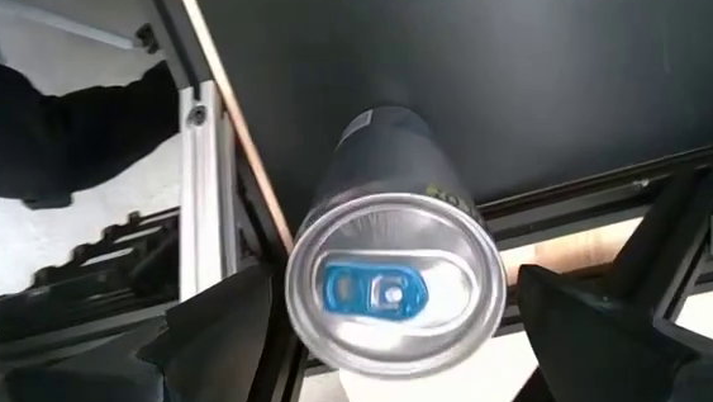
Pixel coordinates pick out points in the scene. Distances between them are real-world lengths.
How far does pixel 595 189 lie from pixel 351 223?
17.2 centimetres

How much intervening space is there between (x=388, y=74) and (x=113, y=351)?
0.181 m

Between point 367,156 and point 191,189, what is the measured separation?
98 millimetres

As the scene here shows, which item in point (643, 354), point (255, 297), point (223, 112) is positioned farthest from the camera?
point (223, 112)

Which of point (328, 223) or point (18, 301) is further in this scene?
point (18, 301)

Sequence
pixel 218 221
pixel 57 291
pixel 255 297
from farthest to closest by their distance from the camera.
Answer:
pixel 57 291, pixel 218 221, pixel 255 297

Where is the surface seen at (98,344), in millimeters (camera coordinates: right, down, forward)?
(-180, 100, 279)

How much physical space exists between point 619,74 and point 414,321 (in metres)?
0.176

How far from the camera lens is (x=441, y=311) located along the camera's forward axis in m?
0.103

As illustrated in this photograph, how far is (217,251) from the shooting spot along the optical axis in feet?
0.572

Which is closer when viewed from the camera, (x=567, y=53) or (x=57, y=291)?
(x=567, y=53)

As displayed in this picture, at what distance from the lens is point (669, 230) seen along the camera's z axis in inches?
6.42

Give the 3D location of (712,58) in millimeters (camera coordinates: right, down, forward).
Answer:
(169, -67, 197)

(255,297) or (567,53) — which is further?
(567,53)

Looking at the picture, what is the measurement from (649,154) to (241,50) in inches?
8.56

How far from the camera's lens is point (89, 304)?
28.3 centimetres

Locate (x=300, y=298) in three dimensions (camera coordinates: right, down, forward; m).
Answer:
(-0.014, 0.025, 0.103)

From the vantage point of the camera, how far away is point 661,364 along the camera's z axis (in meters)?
0.061

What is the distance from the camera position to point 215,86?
0.212 meters

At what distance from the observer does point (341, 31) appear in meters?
0.204

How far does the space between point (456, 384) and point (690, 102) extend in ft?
0.680

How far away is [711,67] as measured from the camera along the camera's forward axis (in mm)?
199

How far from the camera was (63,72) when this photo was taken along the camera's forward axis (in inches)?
38.42
